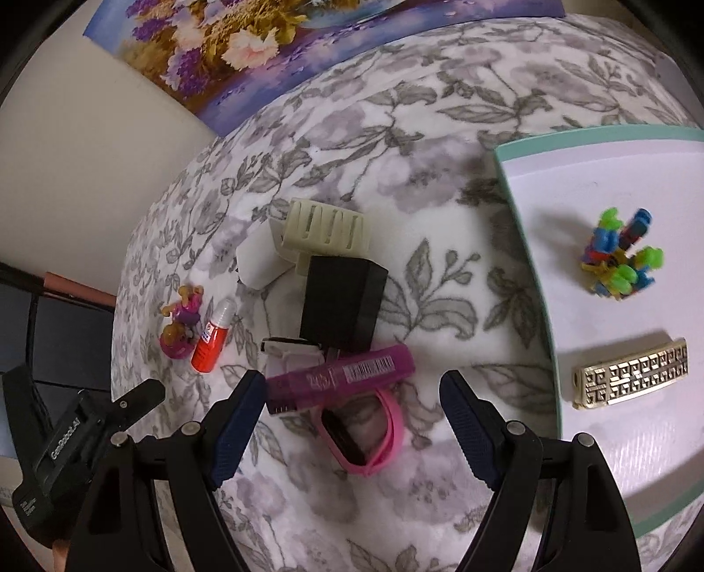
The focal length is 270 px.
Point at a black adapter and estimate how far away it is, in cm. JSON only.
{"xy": [341, 303], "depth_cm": 14.6}
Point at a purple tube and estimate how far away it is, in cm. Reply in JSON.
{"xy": [341, 380], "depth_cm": 12.8}
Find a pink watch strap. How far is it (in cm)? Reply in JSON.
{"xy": [368, 435], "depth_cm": 14.9}
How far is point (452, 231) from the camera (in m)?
0.149
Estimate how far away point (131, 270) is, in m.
0.481
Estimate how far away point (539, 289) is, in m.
0.100
